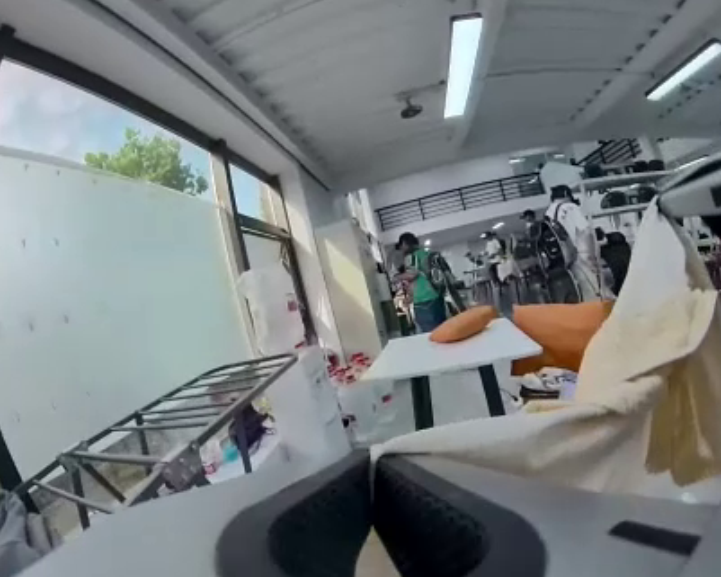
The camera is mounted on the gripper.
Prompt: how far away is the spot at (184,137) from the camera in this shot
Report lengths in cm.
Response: 164.4 centimetres

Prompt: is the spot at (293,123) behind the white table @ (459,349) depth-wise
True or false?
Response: true

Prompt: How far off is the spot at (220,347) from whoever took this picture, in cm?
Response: 160.7 centimetres

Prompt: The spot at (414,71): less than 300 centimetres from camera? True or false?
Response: true

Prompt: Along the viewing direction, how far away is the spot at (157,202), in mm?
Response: 1362 millimetres

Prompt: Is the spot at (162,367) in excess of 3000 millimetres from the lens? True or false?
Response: false

